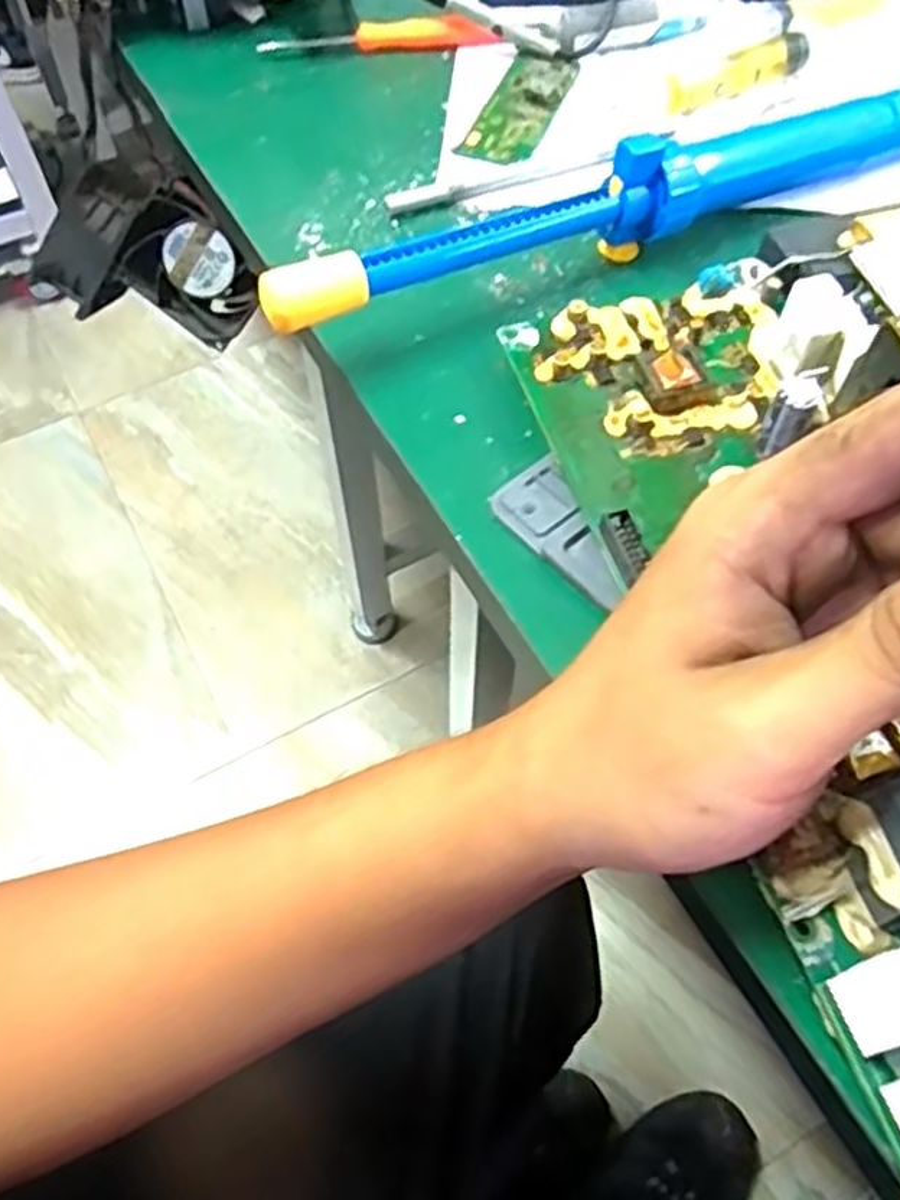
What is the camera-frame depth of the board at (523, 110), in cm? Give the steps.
Edge pixels: (554, 60), (486, 161)
True span across the view ~ 5.4 cm
Span in pixels = sqrt((554 - 486)**2 + (161 - 60)**2) = 122 px
Focal length ~ 940 px
Depth = focal length * true span / span in pixels = 940 * 5.4 / 122 = 41.6 cm
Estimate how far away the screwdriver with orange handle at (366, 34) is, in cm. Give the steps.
Edge pixels: (257, 52), (490, 28)
True span across the view ~ 11.2 cm
Span in pixels = sqrt((490 - 257)**2 + (52 - 28)**2) = 234 px
Depth = focal length * true span / span in pixels = 940 * 11.2 / 234 = 45.0 cm
